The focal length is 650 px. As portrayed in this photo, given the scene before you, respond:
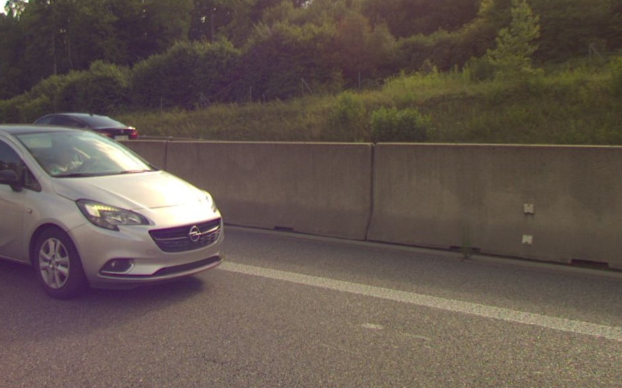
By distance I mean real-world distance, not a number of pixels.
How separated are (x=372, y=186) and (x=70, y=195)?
410 centimetres

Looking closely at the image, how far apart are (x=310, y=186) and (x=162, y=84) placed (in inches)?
1609

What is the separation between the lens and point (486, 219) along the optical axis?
7707 mm

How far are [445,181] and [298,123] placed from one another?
26766 mm

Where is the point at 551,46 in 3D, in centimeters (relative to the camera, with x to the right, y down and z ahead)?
(1249, -772, 3712)

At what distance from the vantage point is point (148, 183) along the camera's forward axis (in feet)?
19.9

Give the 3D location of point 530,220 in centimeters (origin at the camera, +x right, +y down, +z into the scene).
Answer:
(224, 23, 751)

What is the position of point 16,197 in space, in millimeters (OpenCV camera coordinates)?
(-2603, 57, 5478)

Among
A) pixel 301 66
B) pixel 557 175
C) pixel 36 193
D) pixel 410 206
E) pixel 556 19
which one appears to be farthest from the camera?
pixel 301 66

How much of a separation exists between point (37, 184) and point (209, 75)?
133ft

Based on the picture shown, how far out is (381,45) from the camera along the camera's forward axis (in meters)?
42.1

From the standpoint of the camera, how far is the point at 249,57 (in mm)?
46037

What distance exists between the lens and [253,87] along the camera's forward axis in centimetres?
4403

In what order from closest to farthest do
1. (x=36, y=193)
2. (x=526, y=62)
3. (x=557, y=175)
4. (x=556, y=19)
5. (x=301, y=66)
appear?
(x=36, y=193) → (x=557, y=175) → (x=526, y=62) → (x=556, y=19) → (x=301, y=66)

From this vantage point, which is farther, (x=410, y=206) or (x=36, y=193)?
(x=410, y=206)

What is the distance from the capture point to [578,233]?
727 cm

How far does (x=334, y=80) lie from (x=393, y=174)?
35.0 metres

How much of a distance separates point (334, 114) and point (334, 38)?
473 inches

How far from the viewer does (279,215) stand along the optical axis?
29.6ft

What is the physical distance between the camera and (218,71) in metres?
45.0

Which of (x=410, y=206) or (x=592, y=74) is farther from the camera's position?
(x=592, y=74)

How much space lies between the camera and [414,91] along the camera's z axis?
3479 cm

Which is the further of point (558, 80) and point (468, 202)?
point (558, 80)
